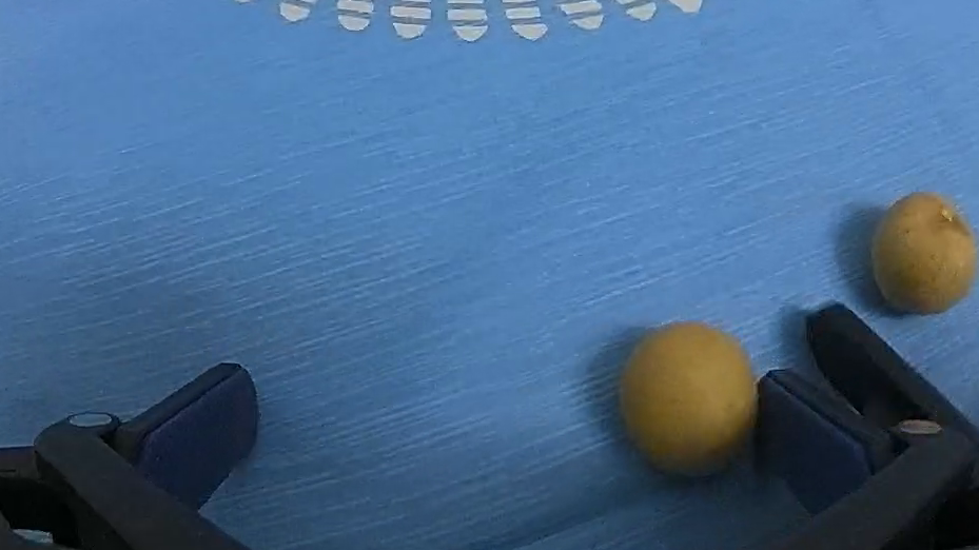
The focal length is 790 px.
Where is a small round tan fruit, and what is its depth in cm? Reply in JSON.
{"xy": [687, 385], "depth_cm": 13.7}
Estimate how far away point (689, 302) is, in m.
0.164
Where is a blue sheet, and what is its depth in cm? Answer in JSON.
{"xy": [394, 65], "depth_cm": 19.0}
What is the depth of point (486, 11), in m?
0.199
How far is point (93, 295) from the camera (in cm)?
15.7
